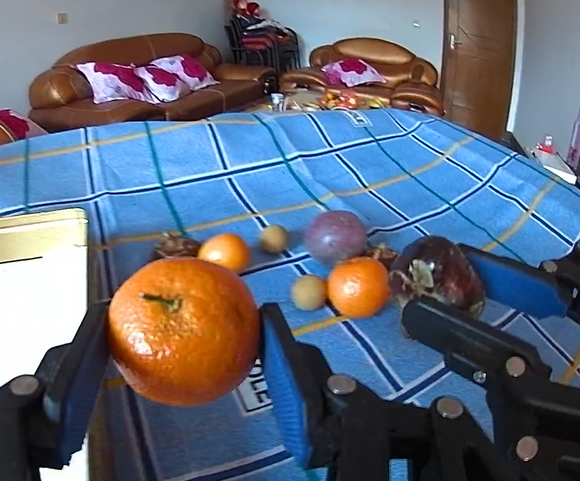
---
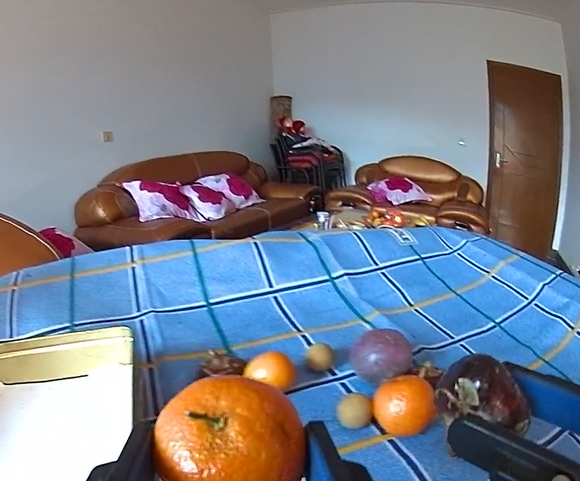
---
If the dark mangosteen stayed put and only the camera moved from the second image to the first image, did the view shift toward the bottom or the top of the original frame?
The bottom.
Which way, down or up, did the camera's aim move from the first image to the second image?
Up.
